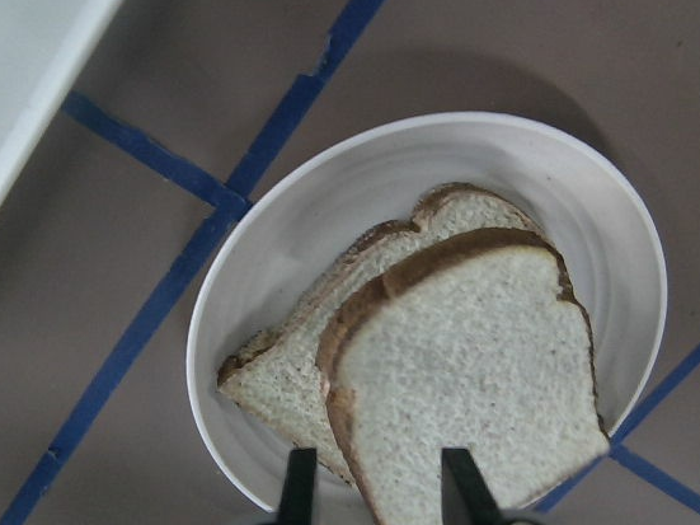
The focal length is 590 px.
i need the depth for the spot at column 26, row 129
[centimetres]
19.5 cm
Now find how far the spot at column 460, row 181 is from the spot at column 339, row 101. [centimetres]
5.6 cm
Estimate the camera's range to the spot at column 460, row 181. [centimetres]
23.0 cm
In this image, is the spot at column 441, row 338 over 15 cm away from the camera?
Yes
